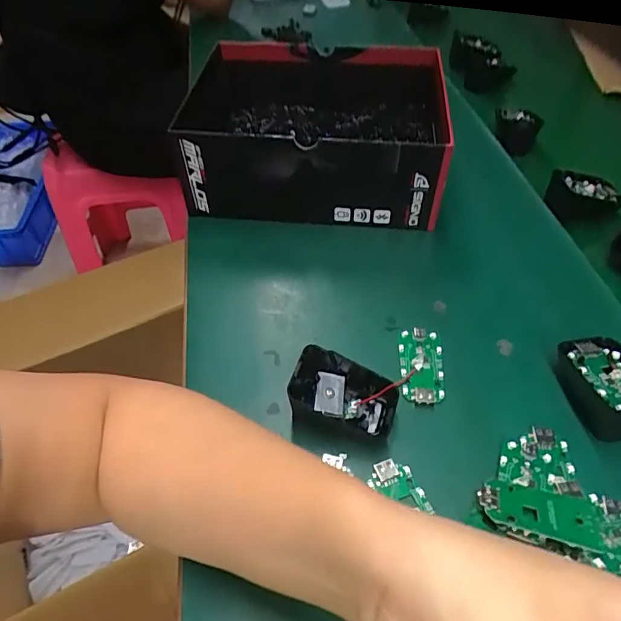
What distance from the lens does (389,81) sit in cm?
53.0

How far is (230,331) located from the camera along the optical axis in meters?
0.373

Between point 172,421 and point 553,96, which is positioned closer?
point 172,421

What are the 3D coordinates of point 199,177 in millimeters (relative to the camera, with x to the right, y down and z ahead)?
(-101, -120, 425)

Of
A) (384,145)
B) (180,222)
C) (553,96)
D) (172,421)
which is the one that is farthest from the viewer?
(553,96)

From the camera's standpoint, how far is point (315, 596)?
0.182m

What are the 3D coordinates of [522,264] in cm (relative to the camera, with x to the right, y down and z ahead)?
(19.0, -4.1, 42.3)

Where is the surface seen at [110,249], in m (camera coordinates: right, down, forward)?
(-0.638, -0.195, 1.501)

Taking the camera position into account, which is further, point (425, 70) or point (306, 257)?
point (425, 70)

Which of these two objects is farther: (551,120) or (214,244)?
(551,120)

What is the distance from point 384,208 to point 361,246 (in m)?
0.041

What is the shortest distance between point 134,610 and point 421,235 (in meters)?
0.522

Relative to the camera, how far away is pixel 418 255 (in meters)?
0.421

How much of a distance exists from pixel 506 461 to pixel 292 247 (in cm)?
24.7

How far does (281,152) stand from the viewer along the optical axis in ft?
1.337

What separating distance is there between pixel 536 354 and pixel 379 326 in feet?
0.390

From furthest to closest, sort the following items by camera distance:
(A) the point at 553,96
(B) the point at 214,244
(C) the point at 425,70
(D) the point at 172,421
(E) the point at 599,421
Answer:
(A) the point at 553,96, (C) the point at 425,70, (B) the point at 214,244, (E) the point at 599,421, (D) the point at 172,421

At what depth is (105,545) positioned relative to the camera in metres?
0.798

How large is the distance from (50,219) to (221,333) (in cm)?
132.6

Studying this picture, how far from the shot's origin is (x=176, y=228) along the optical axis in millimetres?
1072

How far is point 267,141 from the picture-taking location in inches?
15.84

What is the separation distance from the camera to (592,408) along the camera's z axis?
30.0 cm

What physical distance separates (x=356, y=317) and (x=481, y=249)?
0.145 m
